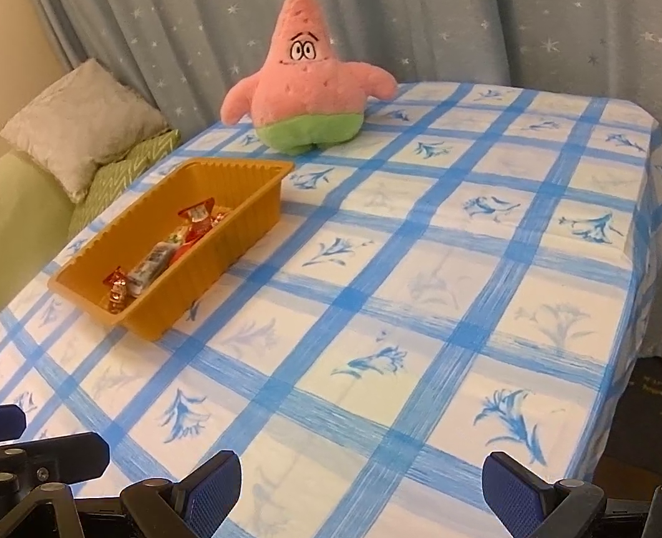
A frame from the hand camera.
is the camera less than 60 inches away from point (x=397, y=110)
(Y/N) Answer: Y
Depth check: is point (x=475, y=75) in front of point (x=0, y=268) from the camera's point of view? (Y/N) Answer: Y
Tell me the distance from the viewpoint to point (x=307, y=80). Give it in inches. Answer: around 23.4 inches
